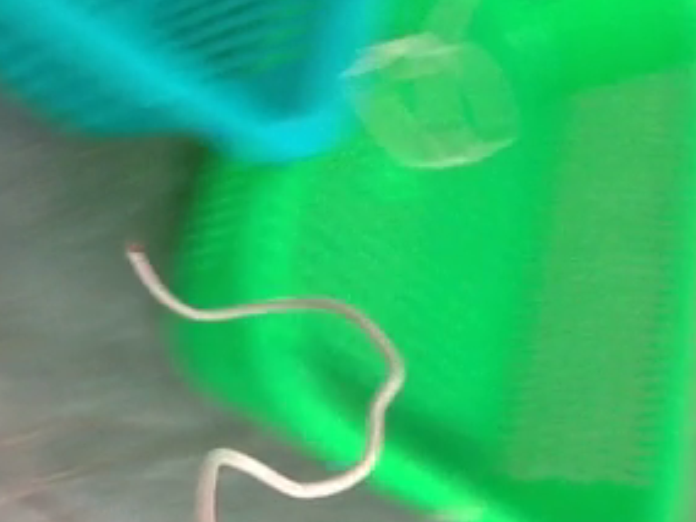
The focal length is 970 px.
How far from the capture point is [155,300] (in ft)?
1.261

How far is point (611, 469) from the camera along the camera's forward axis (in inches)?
18.18

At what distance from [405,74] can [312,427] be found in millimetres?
266

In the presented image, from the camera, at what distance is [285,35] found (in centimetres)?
33.8

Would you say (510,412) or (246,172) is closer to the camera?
(246,172)

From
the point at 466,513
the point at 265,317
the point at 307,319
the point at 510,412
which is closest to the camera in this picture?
the point at 265,317

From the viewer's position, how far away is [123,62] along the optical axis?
0.262 metres

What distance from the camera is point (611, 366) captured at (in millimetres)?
491

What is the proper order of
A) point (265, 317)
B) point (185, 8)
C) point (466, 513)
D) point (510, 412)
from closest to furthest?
1. point (265, 317)
2. point (466, 513)
3. point (185, 8)
4. point (510, 412)

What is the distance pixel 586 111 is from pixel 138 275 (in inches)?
12.30

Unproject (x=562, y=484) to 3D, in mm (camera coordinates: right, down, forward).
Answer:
(99, 106, 470)

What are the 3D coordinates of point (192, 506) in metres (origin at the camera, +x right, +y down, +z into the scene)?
(-0.062, 0.098, 0.376)

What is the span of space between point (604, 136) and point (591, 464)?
7.69 inches

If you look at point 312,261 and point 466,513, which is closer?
point 466,513

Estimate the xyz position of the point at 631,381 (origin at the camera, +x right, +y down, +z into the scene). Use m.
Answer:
(0.131, 0.058, 0.481)

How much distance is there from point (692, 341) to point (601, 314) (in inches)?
1.76

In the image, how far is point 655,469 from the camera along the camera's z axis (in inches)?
17.83

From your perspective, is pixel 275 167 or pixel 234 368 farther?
pixel 234 368

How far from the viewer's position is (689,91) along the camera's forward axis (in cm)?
55.8

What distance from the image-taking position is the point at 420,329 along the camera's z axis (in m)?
0.487

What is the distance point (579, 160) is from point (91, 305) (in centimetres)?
31.4

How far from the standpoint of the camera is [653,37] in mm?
583

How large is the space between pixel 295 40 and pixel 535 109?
296mm
